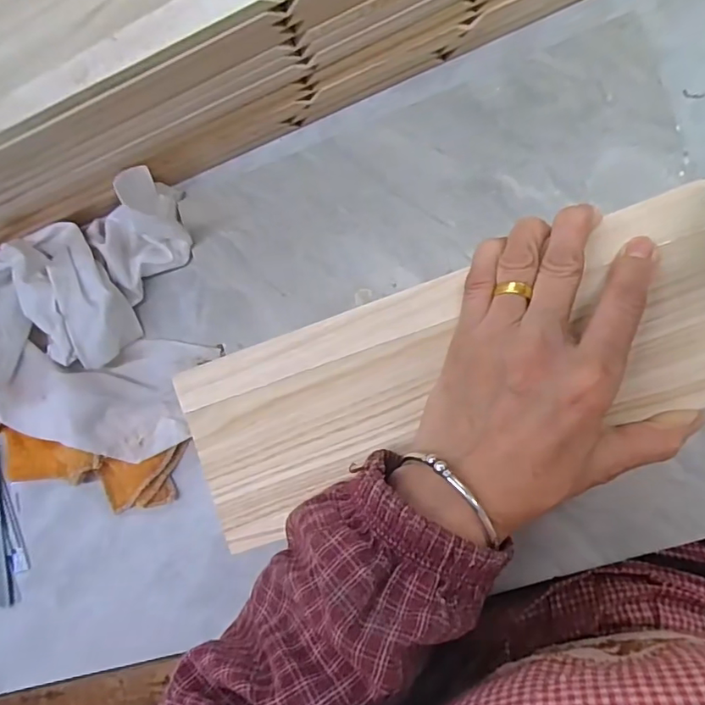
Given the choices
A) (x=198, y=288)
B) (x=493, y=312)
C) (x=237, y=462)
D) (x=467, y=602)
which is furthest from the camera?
(x=198, y=288)

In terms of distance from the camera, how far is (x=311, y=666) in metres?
0.205

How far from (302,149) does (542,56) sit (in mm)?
154

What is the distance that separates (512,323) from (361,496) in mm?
99

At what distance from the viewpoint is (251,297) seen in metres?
0.345

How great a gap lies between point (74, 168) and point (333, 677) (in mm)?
294

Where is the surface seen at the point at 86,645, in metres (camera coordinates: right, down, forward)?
(-0.187, 0.207, 0.366)

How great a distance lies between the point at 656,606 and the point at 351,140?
1.089ft

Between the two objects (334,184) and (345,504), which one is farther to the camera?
(334,184)

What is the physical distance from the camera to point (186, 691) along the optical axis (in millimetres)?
218

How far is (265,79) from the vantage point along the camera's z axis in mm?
289

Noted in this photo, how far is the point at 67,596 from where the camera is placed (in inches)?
14.36

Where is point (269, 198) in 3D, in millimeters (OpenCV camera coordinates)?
(-54, -99, 343)

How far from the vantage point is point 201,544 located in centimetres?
35.6

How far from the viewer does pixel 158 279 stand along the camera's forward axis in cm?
36.1

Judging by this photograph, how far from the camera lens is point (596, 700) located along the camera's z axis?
0.541 ft

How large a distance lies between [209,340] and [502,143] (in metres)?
0.222

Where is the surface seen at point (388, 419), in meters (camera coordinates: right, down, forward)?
(0.019, 0.035, 0.269)

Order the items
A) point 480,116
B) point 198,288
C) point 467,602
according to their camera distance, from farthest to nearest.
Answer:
1. point 198,288
2. point 480,116
3. point 467,602

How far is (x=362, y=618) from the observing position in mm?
191

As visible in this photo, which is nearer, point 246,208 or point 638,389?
point 638,389

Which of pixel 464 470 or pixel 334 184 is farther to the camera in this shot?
pixel 334 184

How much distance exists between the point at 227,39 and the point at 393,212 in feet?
0.422
